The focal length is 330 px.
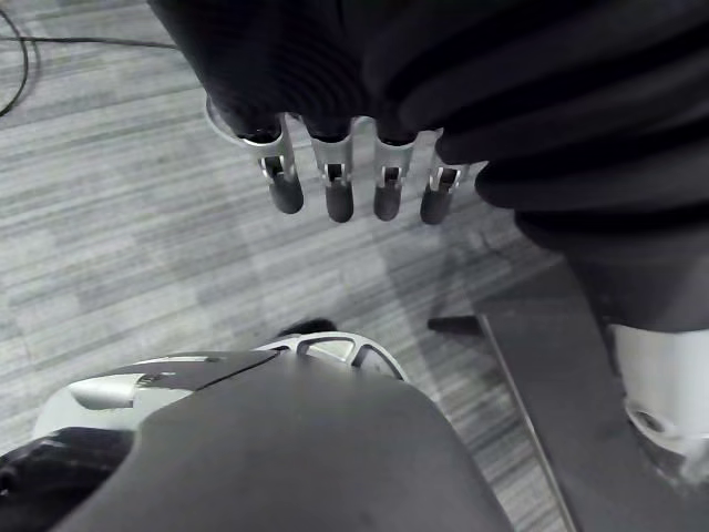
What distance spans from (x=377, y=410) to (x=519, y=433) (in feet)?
2.275

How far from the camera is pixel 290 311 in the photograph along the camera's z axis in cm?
59.8

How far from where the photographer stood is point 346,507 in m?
0.090

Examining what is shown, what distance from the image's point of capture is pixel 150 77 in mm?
585

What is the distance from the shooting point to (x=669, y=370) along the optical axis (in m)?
0.102

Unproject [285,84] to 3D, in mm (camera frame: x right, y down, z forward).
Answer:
(-18, -44, 77)

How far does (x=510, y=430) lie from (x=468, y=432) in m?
0.099

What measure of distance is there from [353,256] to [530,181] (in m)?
0.581

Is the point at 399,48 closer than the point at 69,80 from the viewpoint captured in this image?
Yes

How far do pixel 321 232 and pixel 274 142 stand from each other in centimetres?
52.3

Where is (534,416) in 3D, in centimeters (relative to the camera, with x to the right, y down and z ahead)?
(20.1, 16.6, 39.9)

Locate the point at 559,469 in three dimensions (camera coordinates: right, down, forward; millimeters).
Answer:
(226, 224, 390)

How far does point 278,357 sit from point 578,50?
18.9cm

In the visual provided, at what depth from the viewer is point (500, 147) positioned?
6.5 cm

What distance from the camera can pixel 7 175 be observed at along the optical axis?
504mm

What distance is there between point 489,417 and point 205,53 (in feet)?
2.462

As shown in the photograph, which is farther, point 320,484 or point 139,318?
point 139,318

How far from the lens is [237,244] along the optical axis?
58.9 centimetres

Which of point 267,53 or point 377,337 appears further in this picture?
point 377,337

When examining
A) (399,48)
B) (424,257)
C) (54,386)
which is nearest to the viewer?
(399,48)

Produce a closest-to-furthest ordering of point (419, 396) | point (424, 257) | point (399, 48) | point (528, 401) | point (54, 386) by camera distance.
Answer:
point (399, 48)
point (419, 396)
point (528, 401)
point (54, 386)
point (424, 257)

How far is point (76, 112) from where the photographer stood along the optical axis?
1.784 ft

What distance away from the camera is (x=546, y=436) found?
15.30 inches
